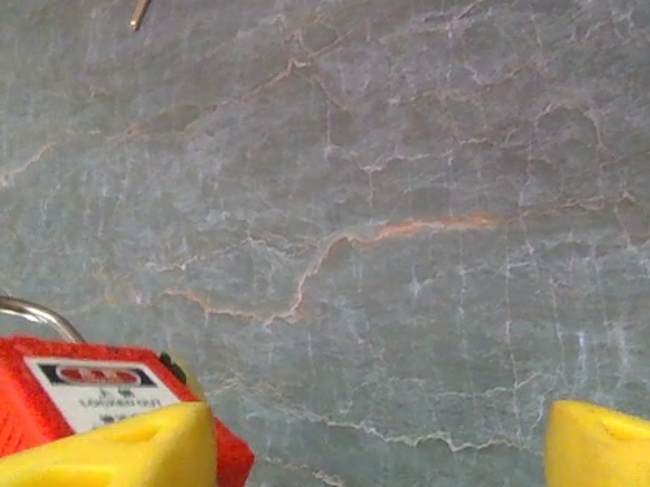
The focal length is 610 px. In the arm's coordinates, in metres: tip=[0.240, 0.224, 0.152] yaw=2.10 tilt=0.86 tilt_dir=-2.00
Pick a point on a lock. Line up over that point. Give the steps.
Lock: at (64, 386)
Spot straight below the gripper: (602, 377)
Error right in the image ≈ -0.057 m
Error up in the image ≈ 0.006 m
Image right, in the arm's axes = (cos(yaw), sin(yaw)) = (cos(2.10), sin(2.10)) = (-0.505, 0.863)
Image up, in the arm's axes = (-sin(yaw), cos(yaw)) = (-0.863, -0.505)
Move = error right × image right + error up × image up = -0.057 × (-0.505, 0.863) + 0.006 × (-0.863, -0.505) = (0.024, -0.052) m
New position = tip + move = (0.240, 0.224) + (0.024, -0.052) = (0.264, 0.172) m
Length of the move = √(0.024² + (-0.052)²) = 0.057 m
Lined up before moving (within 0.02 m)? 0.057 ≥ 0.02, so no
